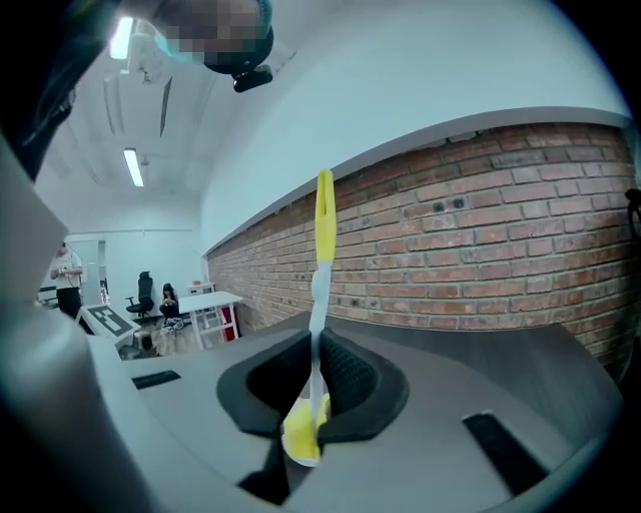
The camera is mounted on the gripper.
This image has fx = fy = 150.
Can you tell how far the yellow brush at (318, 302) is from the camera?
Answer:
107 mm
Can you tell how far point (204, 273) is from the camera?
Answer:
3030 mm
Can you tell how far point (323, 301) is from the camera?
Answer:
108 mm
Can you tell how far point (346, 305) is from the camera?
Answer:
696 mm
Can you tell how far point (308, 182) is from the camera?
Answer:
647 mm
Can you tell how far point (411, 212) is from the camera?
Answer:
496 mm
